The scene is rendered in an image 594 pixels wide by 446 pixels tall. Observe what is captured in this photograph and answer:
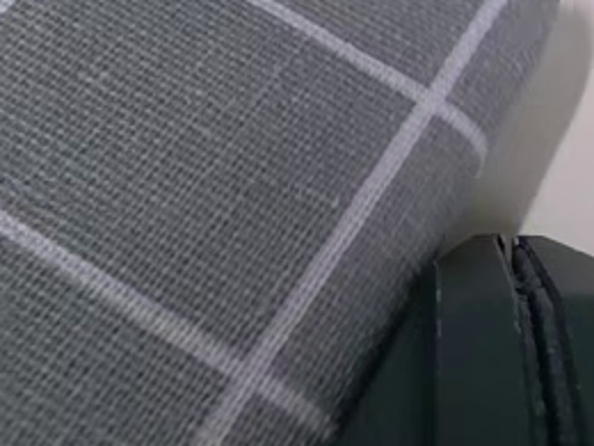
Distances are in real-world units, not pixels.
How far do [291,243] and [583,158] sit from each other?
0.047 m

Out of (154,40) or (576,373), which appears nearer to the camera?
(576,373)

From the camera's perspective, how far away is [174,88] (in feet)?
0.283

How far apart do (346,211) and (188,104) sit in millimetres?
18

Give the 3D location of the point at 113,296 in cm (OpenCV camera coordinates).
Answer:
(-1.5, 0.6, 7.6)

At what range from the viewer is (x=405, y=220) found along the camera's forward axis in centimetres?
8.4

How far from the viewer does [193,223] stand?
0.080 metres

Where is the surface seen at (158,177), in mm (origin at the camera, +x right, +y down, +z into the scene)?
(-12, -4, 82)

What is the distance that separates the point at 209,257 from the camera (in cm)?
7.9

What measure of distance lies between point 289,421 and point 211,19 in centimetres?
4.0

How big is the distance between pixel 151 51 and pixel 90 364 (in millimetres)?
31

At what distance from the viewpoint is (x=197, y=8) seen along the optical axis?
0.091 meters

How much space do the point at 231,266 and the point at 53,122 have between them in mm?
21

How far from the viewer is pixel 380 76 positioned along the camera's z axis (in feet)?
0.293

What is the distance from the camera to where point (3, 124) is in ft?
0.272

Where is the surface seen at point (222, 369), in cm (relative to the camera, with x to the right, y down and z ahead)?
(-0.6, 1.2, 7.4)

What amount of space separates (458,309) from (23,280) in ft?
0.116

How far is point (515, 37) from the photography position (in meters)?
0.097

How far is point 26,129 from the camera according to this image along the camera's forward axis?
0.083 metres
